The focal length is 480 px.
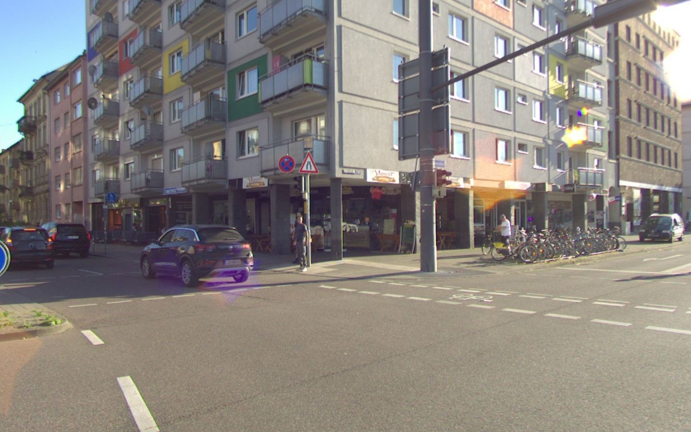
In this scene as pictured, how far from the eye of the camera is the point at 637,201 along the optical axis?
43.7m

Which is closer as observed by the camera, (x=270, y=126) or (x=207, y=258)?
(x=207, y=258)

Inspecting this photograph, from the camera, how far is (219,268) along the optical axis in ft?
37.0

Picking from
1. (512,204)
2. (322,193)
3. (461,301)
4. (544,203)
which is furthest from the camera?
(544,203)

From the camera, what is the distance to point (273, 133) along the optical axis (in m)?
20.9

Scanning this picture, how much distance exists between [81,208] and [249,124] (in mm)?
28657

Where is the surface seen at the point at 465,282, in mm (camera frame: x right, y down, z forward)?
(3273, 1767, 13635)

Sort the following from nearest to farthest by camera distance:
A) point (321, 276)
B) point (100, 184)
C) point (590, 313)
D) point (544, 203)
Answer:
point (590, 313), point (321, 276), point (544, 203), point (100, 184)

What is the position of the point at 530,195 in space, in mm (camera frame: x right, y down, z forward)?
(12167, -1333, 33178)

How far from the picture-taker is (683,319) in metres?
7.63

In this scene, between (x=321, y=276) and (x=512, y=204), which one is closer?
(x=321, y=276)

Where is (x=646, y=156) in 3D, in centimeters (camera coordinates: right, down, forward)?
(2748, -528, 4690)

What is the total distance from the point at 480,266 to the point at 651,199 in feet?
123

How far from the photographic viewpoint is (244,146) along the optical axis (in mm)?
22656

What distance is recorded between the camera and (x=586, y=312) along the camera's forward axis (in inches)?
330

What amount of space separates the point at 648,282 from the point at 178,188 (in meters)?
22.5

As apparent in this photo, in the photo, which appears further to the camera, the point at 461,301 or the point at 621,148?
the point at 621,148

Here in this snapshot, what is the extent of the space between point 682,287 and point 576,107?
25.4 metres

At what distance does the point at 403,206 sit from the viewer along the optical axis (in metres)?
22.2

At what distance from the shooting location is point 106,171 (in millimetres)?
36623

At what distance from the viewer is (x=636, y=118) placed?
44942 mm

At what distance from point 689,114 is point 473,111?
2168 inches

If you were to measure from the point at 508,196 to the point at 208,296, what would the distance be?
70.5 feet
